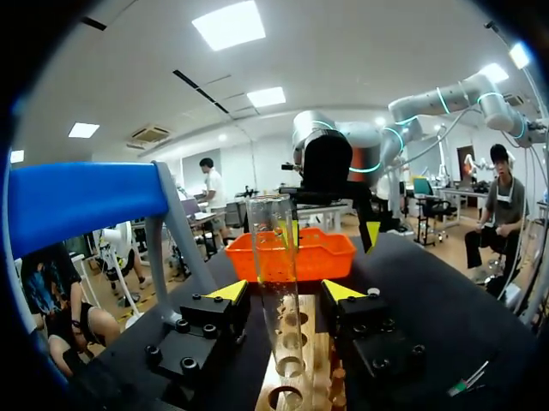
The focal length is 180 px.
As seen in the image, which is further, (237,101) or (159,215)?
(237,101)

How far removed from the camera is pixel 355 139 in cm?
34.4

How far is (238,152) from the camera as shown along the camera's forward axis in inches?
203.48

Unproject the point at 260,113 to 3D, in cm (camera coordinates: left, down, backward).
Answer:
(48.8, -214.8, -342.9)

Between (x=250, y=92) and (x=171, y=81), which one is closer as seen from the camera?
(x=171, y=81)

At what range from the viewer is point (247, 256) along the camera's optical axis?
38.4cm

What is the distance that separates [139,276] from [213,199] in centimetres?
168.0

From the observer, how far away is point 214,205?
9.289ft

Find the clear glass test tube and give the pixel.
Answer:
(274,248)

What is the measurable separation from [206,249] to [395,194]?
9.169 feet

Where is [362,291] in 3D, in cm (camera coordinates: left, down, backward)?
(-15.4, 15.1, -31.0)

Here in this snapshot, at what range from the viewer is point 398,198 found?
7.052 feet

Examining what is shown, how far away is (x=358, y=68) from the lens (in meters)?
1.841

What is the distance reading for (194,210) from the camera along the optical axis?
84.06 inches

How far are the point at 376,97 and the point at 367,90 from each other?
0.380 meters

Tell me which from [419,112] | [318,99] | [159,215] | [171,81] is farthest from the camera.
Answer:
[318,99]

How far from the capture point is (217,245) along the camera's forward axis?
2789 mm

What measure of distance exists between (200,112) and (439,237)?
15.122 feet
